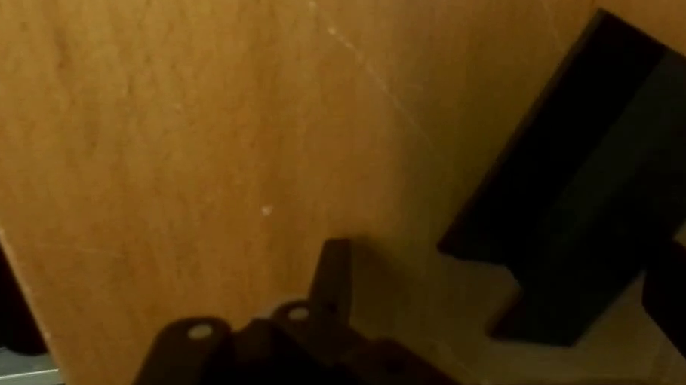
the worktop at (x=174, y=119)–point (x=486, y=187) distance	0.084 meters
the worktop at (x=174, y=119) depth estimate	0.137 meters
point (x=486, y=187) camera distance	0.154 meters
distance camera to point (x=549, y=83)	0.141 meters
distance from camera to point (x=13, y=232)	0.149 meters
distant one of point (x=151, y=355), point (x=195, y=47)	point (x=195, y=47)
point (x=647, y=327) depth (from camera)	0.197 meters
